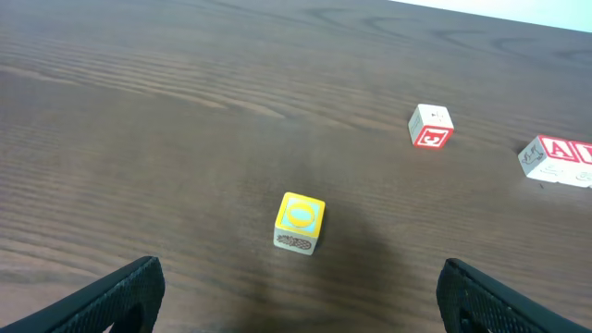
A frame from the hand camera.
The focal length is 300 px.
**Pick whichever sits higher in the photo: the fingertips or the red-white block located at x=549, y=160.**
the red-white block located at x=549, y=160

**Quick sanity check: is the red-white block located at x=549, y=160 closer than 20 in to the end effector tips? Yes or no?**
yes

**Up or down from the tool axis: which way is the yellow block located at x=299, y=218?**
down

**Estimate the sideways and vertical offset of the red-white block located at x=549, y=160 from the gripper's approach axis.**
9.1 in to the right, then 1.7 in down

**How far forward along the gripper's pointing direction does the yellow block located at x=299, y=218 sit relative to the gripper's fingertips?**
3.8 in

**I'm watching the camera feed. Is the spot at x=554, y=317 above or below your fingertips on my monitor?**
below

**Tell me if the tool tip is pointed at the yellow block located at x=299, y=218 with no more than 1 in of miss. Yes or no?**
no

